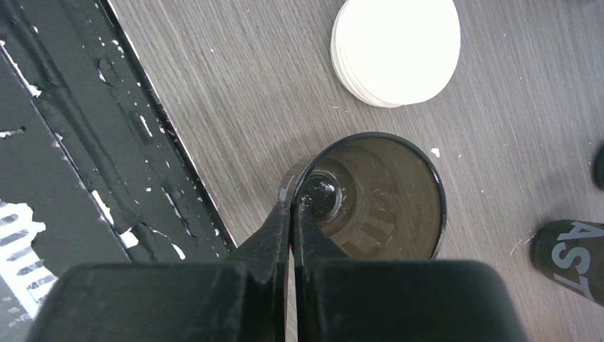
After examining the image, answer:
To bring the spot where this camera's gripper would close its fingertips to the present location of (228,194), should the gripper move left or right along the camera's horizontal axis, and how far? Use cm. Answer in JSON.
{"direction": "left", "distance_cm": 4.8}

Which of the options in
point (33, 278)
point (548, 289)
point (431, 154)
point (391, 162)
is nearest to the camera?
point (391, 162)

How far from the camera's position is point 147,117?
207mm

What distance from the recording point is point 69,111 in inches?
7.55

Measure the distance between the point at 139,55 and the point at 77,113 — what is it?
0.178 ft

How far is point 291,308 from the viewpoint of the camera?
0.111 m

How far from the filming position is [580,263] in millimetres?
269

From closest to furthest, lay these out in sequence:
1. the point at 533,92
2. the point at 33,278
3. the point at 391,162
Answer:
the point at 391,162, the point at 33,278, the point at 533,92

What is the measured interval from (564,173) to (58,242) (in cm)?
45.9

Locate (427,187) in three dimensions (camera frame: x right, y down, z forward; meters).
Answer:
(0.068, 0.007, 0.162)

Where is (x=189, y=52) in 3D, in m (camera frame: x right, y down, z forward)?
(-0.075, -0.084, 0.211)

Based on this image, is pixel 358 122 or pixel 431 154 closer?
pixel 358 122

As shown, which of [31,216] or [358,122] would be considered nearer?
[31,216]

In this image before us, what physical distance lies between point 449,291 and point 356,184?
172 mm

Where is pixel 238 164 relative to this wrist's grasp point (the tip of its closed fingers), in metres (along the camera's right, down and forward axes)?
(-0.041, -0.026, 0.078)

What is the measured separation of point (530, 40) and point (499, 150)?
0.364 feet

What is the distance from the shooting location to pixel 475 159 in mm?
289

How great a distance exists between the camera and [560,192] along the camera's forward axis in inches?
12.82

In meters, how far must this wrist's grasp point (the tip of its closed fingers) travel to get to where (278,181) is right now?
0.089

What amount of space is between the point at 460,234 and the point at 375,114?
0.145 meters

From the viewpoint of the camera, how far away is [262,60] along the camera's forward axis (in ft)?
0.739

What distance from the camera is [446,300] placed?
32 millimetres

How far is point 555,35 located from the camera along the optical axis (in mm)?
304

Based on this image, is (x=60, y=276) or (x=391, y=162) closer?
(x=391, y=162)

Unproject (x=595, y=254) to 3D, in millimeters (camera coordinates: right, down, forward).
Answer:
(253, 68, 260)

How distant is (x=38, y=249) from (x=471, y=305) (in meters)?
0.246

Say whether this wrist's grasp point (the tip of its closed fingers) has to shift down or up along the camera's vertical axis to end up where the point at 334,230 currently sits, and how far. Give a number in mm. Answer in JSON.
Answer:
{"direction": "down", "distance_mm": 21}
